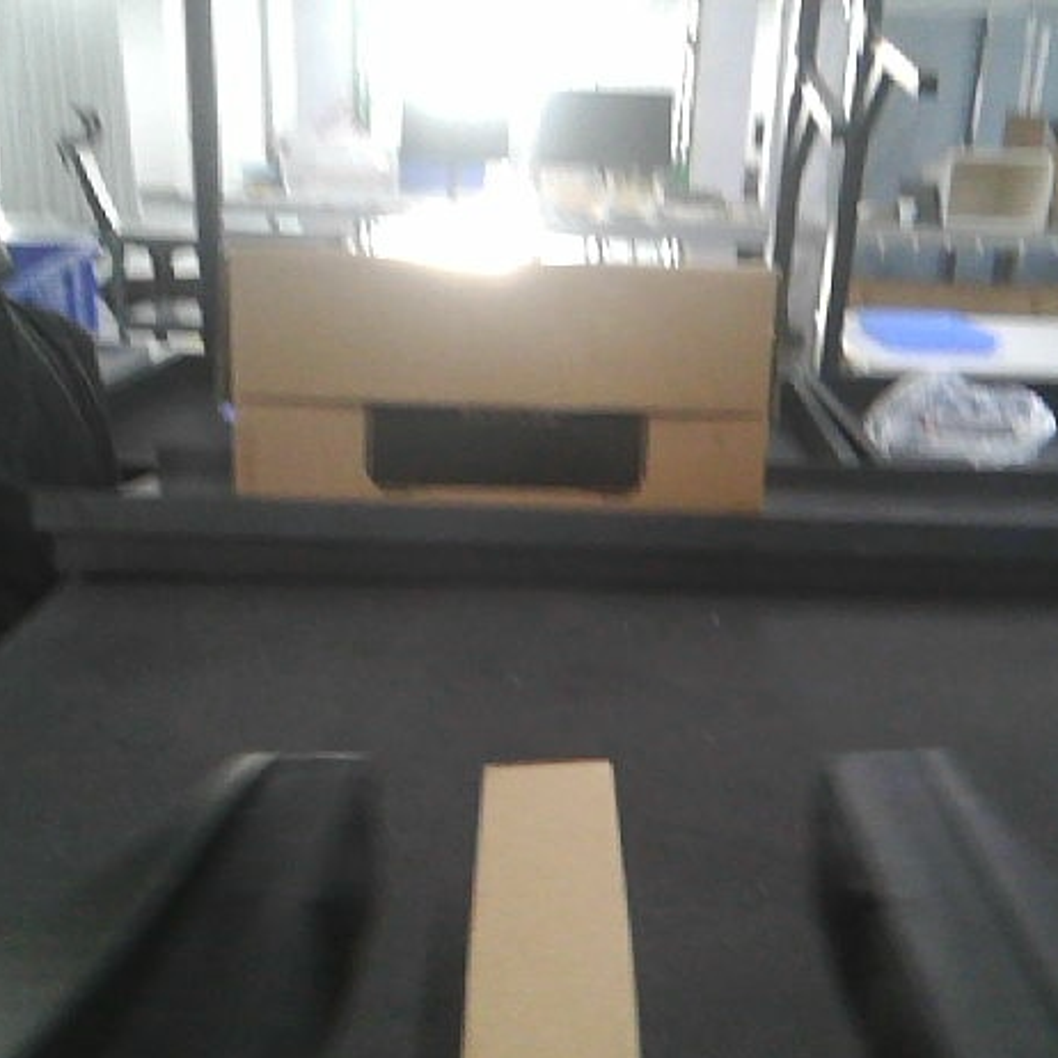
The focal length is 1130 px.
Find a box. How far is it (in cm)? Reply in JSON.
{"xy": [500, 379], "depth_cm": 96.0}
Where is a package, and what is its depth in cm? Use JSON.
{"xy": [548, 937], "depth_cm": 39.1}
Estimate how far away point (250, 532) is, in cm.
96.8
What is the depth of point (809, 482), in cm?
121.2
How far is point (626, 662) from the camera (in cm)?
87.6
